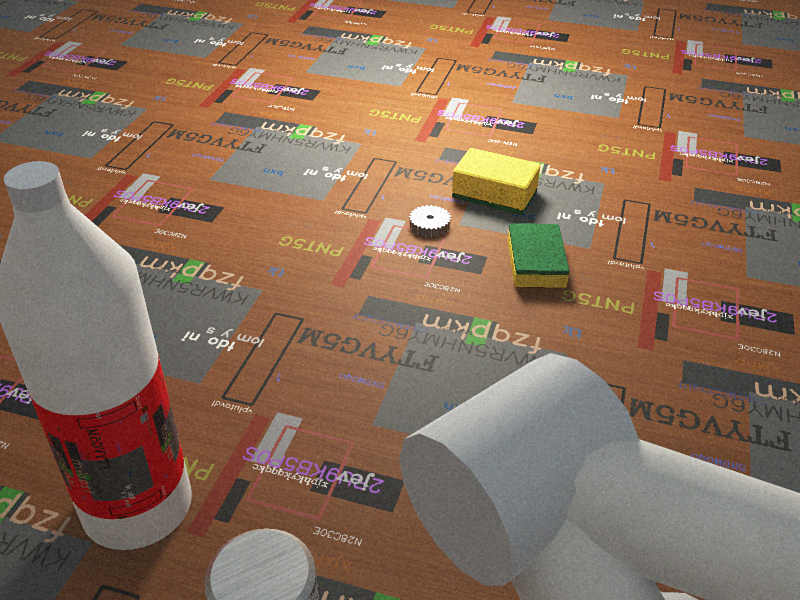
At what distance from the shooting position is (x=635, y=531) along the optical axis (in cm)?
38.6

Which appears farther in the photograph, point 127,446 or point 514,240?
point 514,240

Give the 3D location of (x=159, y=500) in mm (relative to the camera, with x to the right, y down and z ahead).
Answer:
(-181, 151, 631)

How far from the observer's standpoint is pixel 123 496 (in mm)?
608

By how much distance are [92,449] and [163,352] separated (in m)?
0.251

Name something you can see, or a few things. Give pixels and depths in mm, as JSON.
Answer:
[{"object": "sponge", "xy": [537, 255], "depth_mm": 901}]

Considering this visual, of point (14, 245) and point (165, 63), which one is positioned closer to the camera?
point (14, 245)

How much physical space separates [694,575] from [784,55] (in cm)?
120.3

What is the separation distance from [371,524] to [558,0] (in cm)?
116.7

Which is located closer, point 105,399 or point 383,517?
point 105,399

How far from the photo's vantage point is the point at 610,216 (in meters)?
1.001

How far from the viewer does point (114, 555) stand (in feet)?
2.115

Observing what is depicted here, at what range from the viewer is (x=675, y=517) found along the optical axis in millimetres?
383

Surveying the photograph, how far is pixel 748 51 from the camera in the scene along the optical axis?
1.365 meters

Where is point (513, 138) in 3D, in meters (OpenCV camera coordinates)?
(0.155, -0.220, 1.141)

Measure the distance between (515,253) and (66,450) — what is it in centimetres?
50.6

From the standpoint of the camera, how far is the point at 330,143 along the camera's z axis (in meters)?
1.126

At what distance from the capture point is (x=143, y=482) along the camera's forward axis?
0.609 metres
